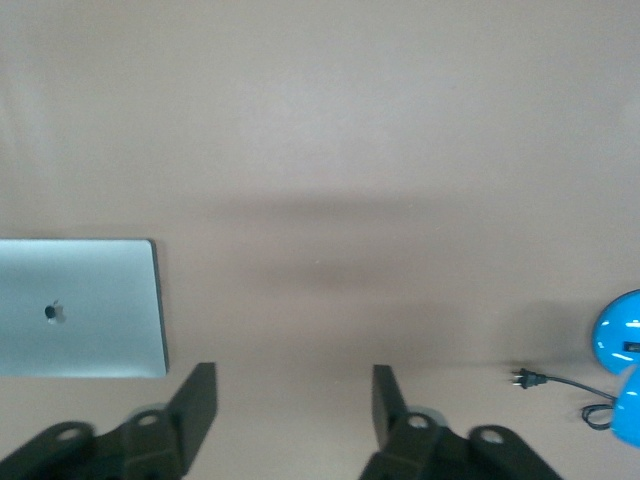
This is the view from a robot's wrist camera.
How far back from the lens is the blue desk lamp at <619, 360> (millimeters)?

550 mm

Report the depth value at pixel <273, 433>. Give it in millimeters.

607 mm

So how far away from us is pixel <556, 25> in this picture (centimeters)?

46.8 cm

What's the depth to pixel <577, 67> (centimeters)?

47.8 cm

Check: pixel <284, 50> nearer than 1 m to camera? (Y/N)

Y

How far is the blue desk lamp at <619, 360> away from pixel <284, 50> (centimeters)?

63.0 cm

